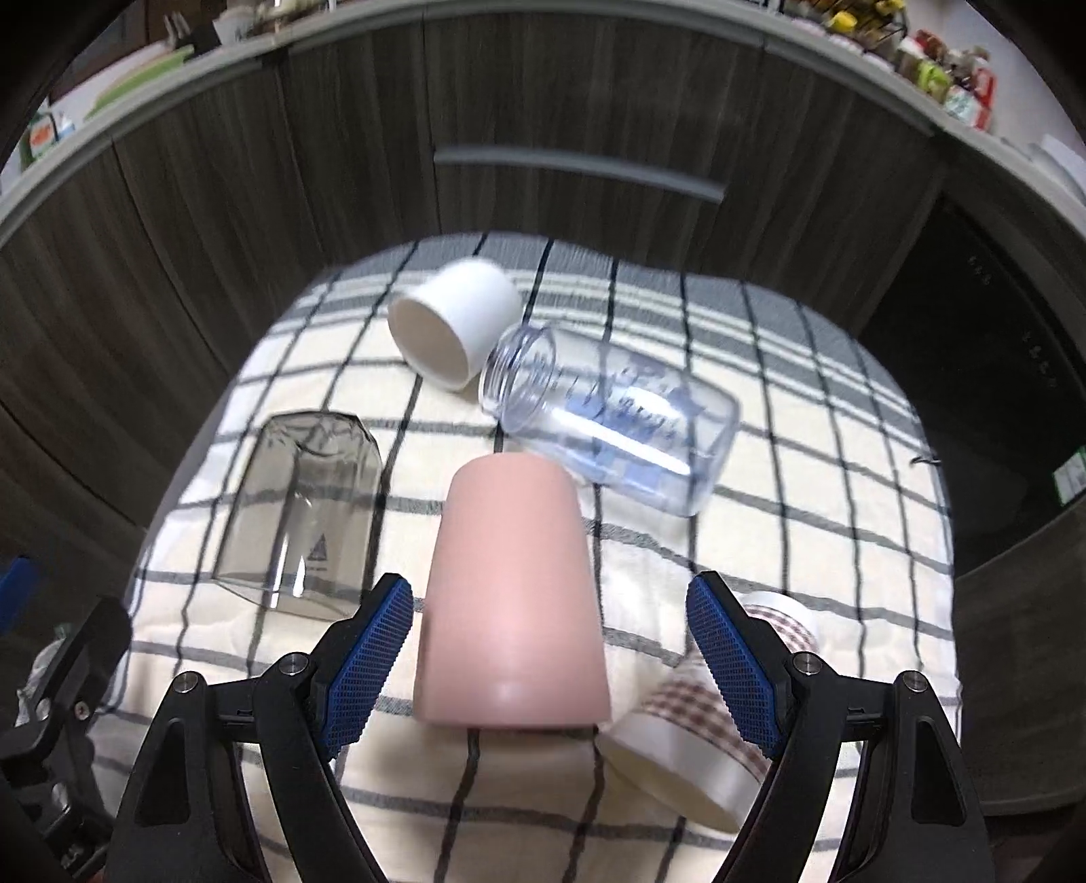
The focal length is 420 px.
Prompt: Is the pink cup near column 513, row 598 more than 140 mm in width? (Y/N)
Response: N

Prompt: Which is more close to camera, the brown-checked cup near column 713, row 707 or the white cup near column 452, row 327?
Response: brown-checked cup

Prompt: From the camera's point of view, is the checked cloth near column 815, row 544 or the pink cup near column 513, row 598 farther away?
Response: checked cloth

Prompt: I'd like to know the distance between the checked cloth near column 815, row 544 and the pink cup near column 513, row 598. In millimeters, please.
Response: 195

